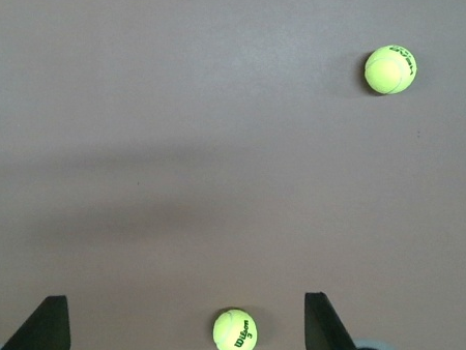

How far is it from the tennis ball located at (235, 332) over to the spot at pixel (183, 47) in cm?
42.7
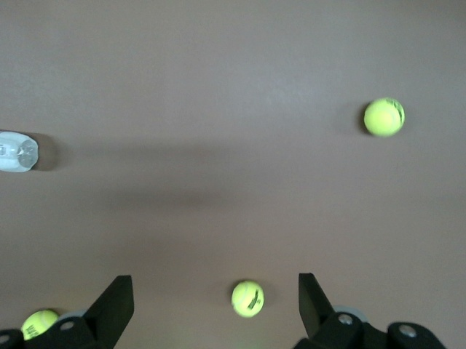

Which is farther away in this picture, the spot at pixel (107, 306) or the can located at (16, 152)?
can located at (16, 152)
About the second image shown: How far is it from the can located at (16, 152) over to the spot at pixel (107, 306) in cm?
52.5
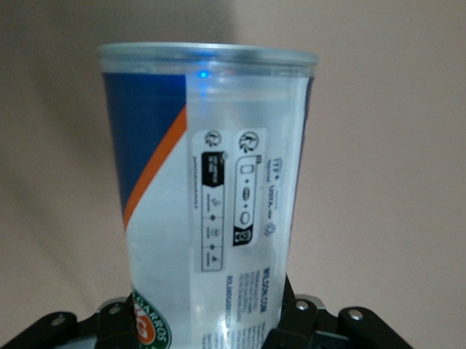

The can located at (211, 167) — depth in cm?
8.7
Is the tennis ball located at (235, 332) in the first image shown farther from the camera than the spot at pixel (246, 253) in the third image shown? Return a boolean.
true
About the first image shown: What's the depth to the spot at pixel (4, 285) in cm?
63.6
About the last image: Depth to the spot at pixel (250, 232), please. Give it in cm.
9.7
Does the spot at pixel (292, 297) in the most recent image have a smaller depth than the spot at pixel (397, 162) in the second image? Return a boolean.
true
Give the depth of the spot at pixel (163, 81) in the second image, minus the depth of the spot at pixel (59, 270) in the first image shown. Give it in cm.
-9.9
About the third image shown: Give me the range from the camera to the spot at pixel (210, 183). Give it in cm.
8.8
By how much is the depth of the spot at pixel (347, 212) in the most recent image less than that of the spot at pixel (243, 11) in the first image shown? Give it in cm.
33.9
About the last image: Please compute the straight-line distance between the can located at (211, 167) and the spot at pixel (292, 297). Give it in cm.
7.2
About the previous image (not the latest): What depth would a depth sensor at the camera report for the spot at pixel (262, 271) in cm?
62.2
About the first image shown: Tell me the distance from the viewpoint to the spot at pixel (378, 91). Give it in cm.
57.6
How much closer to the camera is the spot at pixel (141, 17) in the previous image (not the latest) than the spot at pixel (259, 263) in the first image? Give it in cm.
13.5
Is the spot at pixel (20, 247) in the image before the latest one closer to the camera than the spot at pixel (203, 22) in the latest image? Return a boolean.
false
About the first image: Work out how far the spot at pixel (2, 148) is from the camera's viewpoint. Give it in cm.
59.0
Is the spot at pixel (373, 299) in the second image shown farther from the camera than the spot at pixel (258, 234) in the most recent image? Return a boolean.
true
